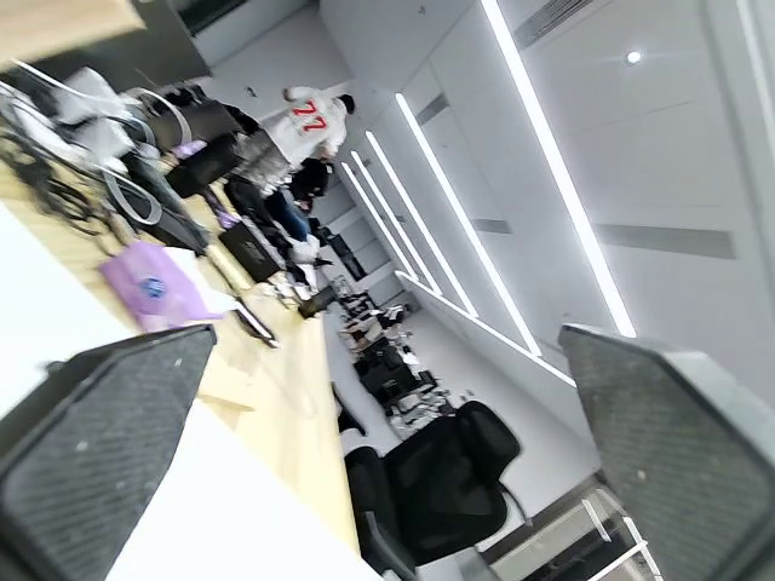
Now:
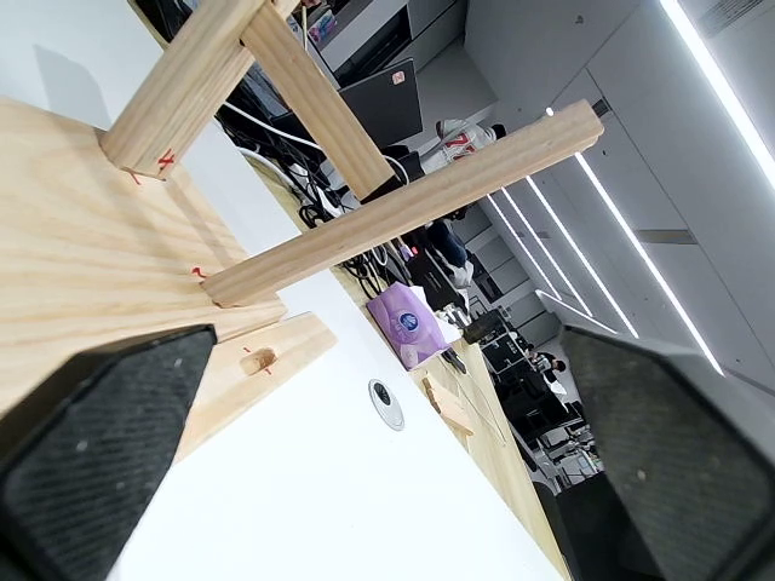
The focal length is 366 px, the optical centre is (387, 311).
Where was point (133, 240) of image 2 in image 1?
out of view
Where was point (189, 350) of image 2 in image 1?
on the gripper
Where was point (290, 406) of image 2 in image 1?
out of view
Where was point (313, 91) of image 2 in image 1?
out of view
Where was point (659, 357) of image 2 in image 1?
on the gripper
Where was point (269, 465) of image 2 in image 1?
out of view
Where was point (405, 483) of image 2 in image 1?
hidden
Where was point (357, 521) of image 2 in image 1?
out of view
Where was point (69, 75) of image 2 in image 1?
out of view
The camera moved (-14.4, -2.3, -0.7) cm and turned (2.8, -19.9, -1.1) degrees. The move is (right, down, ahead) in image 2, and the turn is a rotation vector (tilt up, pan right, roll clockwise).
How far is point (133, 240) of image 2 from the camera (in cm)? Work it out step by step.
Match in image 1: out of view, so can't triangulate
Depth ≈ 17.6 cm
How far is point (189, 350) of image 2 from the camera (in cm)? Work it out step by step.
Match in image 1: it moves with the camera, so can't triangulate
Depth ≈ 8.1 cm
